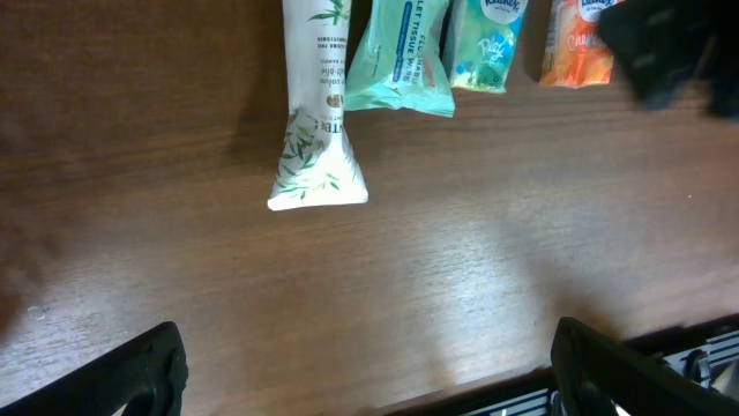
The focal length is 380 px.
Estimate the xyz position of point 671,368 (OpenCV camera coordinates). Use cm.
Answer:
(40.2, 21.3, 49.5)

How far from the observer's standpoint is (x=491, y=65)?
275 mm

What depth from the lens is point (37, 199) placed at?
25.8 cm

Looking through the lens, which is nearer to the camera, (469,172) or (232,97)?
(232,97)

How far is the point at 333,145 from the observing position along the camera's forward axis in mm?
242

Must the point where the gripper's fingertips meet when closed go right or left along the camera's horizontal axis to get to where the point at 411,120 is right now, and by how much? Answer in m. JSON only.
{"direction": "right", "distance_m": 0.035}

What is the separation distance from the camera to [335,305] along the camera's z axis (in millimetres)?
355

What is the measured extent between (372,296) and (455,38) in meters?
0.234

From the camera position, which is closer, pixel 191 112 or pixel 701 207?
pixel 191 112

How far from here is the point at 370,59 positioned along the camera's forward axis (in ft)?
0.827

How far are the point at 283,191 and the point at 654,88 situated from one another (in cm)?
22.6

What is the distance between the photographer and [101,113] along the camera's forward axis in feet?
0.818

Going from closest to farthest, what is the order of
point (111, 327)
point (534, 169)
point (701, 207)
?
point (111, 327), point (534, 169), point (701, 207)

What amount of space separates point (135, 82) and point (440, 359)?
0.385 meters

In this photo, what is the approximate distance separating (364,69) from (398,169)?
9.4cm

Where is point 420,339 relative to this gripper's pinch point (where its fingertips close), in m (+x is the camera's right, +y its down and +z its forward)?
(0.055, 0.105, 0.303)

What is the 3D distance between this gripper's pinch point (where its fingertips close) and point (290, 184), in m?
0.178

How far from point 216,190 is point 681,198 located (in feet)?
1.623

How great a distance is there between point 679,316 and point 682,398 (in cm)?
59.3

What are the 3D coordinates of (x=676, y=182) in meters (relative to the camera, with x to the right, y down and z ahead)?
(0.341, -0.029, 0.414)

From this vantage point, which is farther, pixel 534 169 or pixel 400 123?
pixel 534 169

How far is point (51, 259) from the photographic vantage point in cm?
27.4

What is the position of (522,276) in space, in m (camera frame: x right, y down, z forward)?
(0.164, 0.074, 0.404)

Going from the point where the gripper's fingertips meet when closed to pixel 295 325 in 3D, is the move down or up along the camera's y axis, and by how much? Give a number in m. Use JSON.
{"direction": "down", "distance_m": 0.076}

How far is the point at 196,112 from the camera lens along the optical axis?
0.867 ft

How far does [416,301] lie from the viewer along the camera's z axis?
1.241ft

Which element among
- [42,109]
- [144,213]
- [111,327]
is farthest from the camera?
[111,327]
